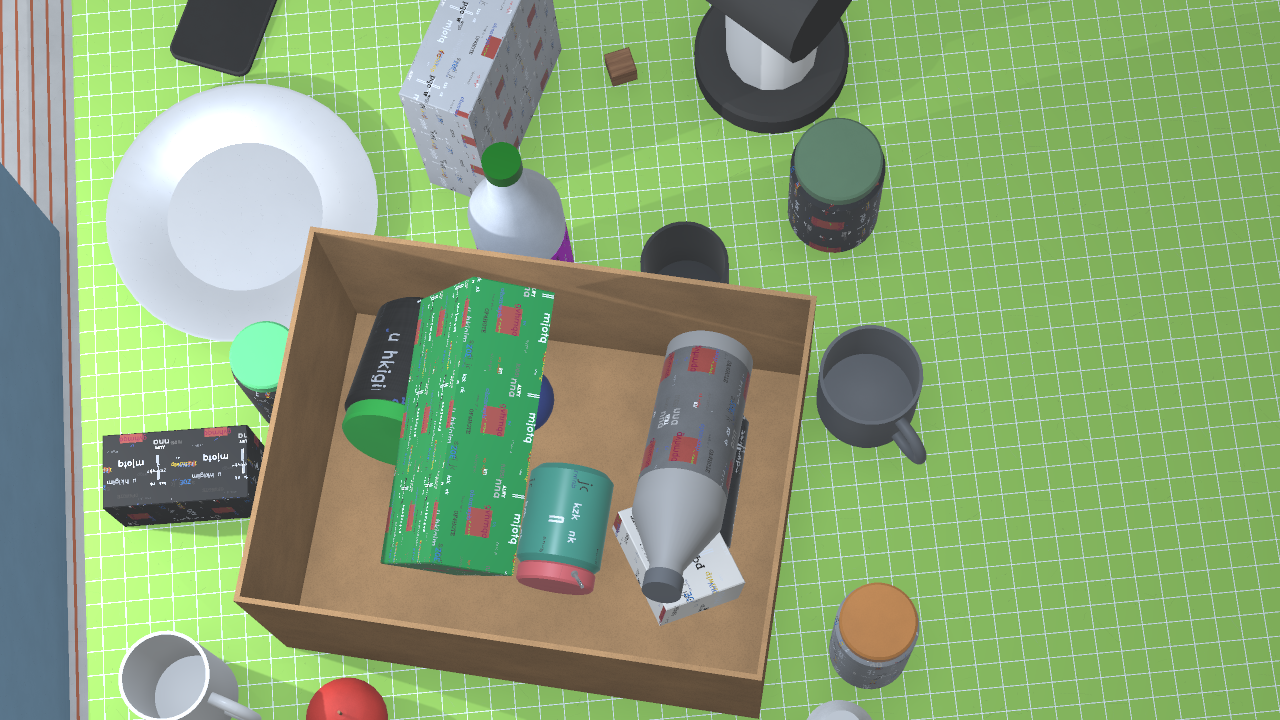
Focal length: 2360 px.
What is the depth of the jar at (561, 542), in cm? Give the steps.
Real size ≈ 10.7 cm
Opposite edges: (553, 592), (575, 464)
Size in the image = √((575 − 553)² + (592 − 464)²) = 130 px
Depth = focal length × real size ÷ size in the image = 2360 × 10.7 ÷ 130 = 194.2 cm
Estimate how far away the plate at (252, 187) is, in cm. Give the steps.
Real size ≈ 23.8 cm
Opposite edges: (144, 307), (325, 107)
Size in the image = √((325 − 144)² + (307 − 107)²) = 270 px
Depth = focal length × real size ÷ size in the image = 2360 × 23.8 ÷ 270 = 208.0 cm
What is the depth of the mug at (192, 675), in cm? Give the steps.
Real size ≈ 9.9 cm
Opposite edges: (118, 675), (234, 675)
Size in the image = 234 − 118 = 116 px
Depth = focal length × real size ÷ size in the image = 2360 × 9.9 ÷ 116 = 201.4 cm
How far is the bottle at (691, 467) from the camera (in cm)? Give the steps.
Real size ≈ 6.9 cm
Opposite edges: (643, 457), (731, 476)
Size in the image = √((731 − 643)² + (476 − 457)²) = 90 px
Depth = focal length × real size ÷ size in the image = 2360 × 6.9 ÷ 90 = 180.9 cm
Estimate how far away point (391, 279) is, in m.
1.94
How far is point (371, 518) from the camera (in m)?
2.00
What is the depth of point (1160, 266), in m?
2.04
